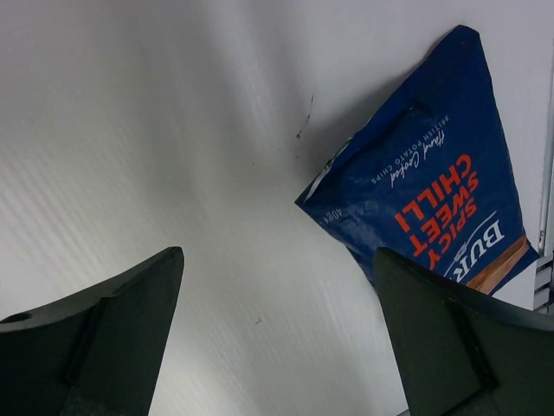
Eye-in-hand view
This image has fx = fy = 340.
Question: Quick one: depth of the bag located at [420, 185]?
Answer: 191 millimetres

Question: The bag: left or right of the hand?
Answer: right

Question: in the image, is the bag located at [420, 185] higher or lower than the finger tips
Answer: higher

